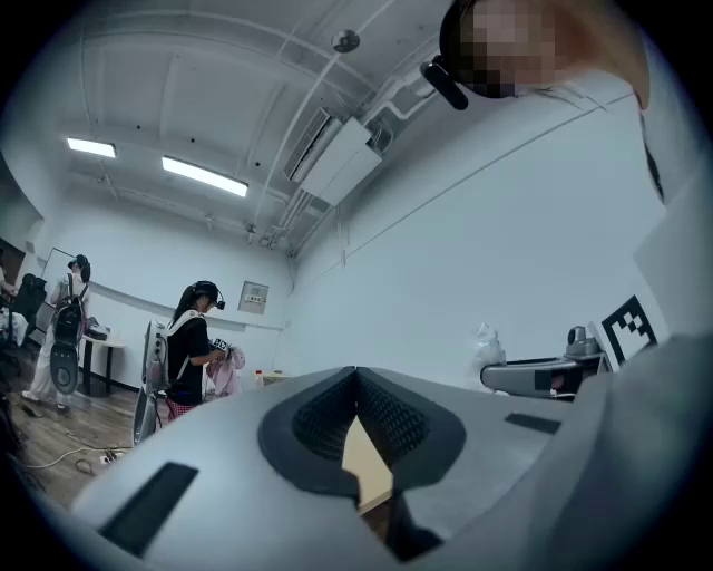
Prompt: Is it the surface at (x=204, y=268) or the surface at (x=427, y=171) that's closer to the camera?
Response: The surface at (x=427, y=171) is nearer the lens.

Prompt: I'd like to know the distance between the surface at (x=204, y=268) and the surface at (x=437, y=254). In feet, please.
Response: ~11.4 ft

Prompt: Estimate the real-world distance between the surface at (x=211, y=332) and the surface at (x=427, y=171). In feet, please.
Response: I get 12.2 ft.

Prompt: Tell me the distance from the viewpoint to the surface at (x=264, y=245). In feet, please.
Response: About 10.5 ft.

Prompt: Which one's further back, the surface at (x=437, y=254) or the surface at (x=324, y=301)?
Response: Probably the surface at (x=324, y=301).

Prompt: The surface at (x=337, y=340) vs the surface at (x=211, y=332): is the first one farther from the camera? Answer yes or no.
Response: No

